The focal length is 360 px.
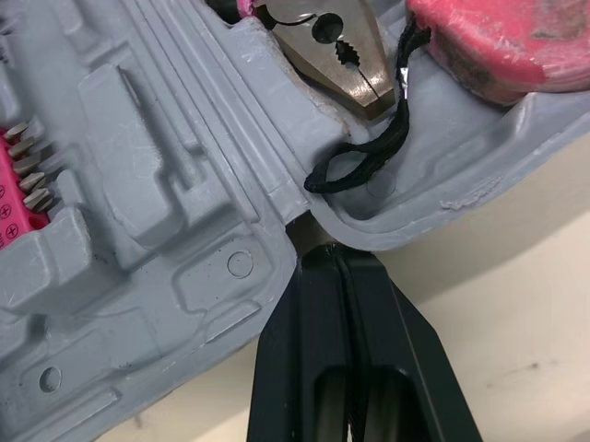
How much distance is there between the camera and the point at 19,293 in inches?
4.01

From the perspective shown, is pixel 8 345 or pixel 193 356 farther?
pixel 8 345

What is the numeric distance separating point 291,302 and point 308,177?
0.032 metres

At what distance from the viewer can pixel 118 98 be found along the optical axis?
0.117 m

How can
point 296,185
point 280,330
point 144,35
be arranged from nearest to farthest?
point 280,330 < point 296,185 < point 144,35

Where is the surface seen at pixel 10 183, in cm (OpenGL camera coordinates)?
(-9.4, 1.2, -11.6)

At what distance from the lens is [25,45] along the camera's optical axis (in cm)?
14.9

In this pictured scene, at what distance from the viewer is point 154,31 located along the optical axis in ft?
0.400

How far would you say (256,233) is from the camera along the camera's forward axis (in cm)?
9.5

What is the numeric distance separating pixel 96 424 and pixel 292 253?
0.214 ft

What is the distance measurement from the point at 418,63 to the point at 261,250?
72 millimetres

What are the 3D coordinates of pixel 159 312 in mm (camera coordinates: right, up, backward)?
(-40, -26, -103)

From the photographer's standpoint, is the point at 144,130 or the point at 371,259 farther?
the point at 144,130

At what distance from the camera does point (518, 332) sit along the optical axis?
0.296 ft

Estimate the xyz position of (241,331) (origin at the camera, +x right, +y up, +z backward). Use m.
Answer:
(-0.014, -0.025, -0.084)

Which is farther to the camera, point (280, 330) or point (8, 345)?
point (8, 345)

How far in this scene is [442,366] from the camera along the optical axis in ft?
0.201

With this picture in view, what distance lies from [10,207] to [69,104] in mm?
44

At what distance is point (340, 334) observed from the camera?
0.064 meters

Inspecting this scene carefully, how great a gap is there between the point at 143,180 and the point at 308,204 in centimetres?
5.1

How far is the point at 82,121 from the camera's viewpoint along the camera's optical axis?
12.9 cm

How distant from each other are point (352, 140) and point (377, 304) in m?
0.051

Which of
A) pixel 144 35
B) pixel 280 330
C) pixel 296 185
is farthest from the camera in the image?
pixel 144 35
